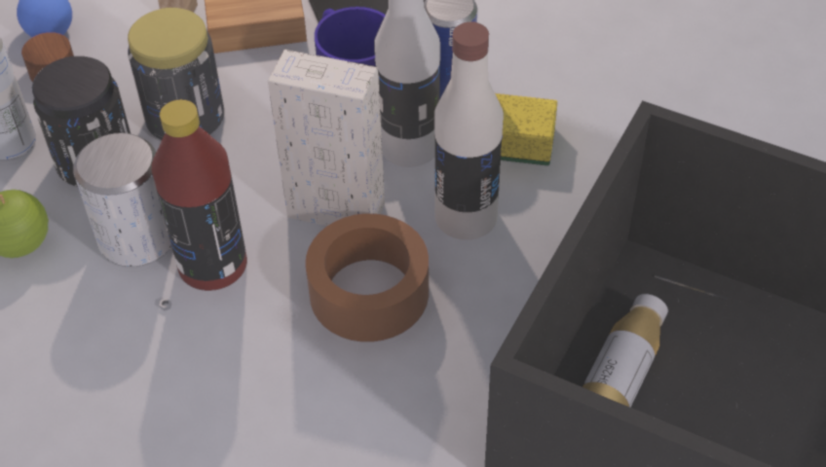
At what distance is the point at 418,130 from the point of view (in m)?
1.205

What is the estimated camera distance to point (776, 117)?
1.279 metres

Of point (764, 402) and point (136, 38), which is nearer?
point (764, 402)

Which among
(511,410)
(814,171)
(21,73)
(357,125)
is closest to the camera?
(511,410)

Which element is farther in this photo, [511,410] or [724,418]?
[724,418]

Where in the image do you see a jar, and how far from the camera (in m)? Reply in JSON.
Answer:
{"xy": [76, 108], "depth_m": 1.147}

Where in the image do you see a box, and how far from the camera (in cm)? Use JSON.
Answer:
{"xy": [327, 136], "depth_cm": 109.6}

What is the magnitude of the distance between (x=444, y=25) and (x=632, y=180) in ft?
0.790

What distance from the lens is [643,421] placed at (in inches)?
33.78

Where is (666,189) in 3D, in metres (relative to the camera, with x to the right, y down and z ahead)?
(0.224, -0.039, 1.101)

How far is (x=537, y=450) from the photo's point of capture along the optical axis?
945mm

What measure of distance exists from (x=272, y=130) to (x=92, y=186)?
0.798 feet

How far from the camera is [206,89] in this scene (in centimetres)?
122.6

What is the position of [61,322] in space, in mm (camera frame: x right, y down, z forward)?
(-317, 81, 1128)

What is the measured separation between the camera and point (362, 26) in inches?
49.66

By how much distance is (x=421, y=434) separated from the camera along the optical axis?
104.9 centimetres

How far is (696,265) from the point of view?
1.154 metres

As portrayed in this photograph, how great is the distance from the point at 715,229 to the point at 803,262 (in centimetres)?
8.0

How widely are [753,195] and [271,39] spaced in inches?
22.03
